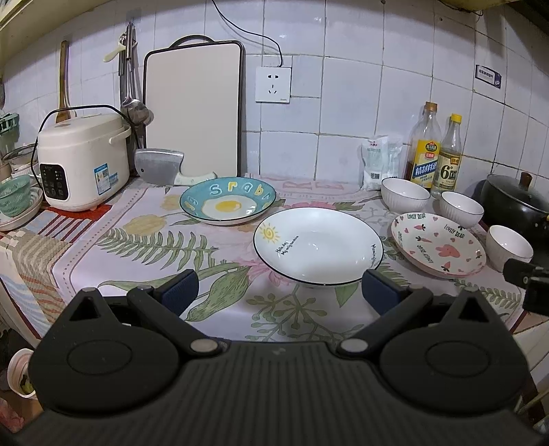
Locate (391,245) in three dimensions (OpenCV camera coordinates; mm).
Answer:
(211, 61, 436)

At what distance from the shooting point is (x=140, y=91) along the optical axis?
0.587 meters

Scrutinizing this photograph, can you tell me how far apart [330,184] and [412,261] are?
14.23 inches

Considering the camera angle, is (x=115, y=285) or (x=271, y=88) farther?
(x=271, y=88)

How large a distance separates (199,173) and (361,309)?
518 millimetres

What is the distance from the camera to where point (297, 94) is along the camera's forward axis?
59.5 centimetres

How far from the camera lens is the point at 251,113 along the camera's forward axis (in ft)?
2.053

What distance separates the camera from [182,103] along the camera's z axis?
0.585 meters

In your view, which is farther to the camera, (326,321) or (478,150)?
(478,150)

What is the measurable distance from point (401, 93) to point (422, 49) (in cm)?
15.2

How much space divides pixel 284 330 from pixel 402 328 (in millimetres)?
244

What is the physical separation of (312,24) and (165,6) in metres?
0.403

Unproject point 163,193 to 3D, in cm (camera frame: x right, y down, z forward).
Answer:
(-27.9, -4.7, 58.4)

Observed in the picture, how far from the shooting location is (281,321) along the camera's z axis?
11.66 inches

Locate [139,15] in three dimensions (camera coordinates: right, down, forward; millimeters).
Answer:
(-391, -561, 481)

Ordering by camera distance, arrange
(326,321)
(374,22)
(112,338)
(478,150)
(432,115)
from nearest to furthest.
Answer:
(112,338) → (326,321) → (374,22) → (432,115) → (478,150)

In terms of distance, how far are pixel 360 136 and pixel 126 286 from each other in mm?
627

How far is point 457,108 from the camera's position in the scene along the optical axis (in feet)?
1.824

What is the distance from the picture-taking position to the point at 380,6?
45.3 centimetres

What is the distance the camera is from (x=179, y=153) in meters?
0.631

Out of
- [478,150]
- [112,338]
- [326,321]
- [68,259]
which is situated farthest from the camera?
[478,150]

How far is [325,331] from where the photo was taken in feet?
0.924
